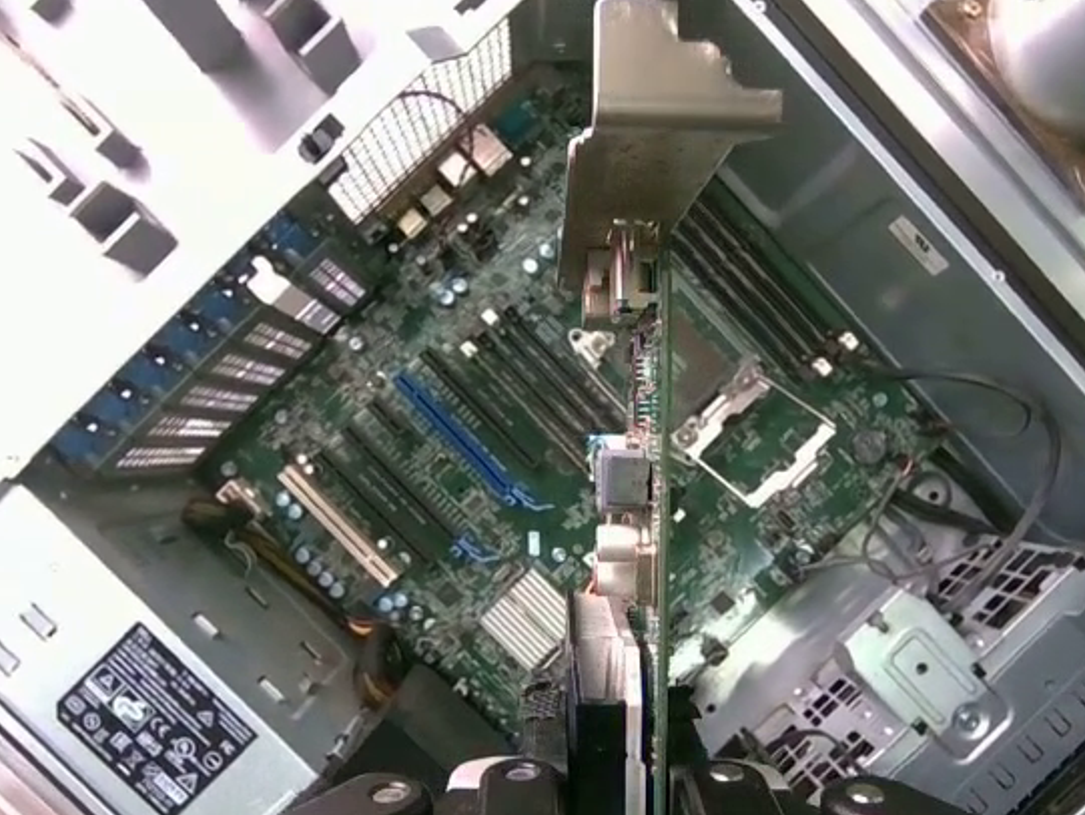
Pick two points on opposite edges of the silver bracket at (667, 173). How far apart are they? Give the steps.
Actual span ~ 4.2 cm
Endpoints: (642, 311), (691, 43)
Span in the image = sqrt((691 - 642)**2 + (311 - 43)**2) = 272 px
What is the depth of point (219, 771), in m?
0.31
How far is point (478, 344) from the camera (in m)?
0.44
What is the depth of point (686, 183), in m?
0.12
